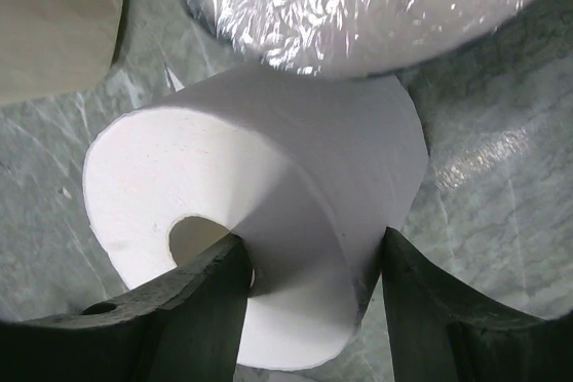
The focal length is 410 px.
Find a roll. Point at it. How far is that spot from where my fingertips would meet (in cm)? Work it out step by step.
Where the fingertips would meet: pixel (315, 238), depth ≈ 14.9 cm
Roll: pixel (303, 165), depth ≈ 10.9 cm
Forward = object depth - fingertip depth = 10.9 - 14.9 = -4.0 cm
Right of the fingertips ≈ -0.2 cm
Down from the fingertips ≈ -2.5 cm
Straight-line distance = √(forward² + right² + down²) = √((-4.0)² + (-0.2)² + (-2.5)²) = 4.7 cm
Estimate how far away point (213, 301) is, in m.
0.097
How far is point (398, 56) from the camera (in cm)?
8.2
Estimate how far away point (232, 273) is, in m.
0.115
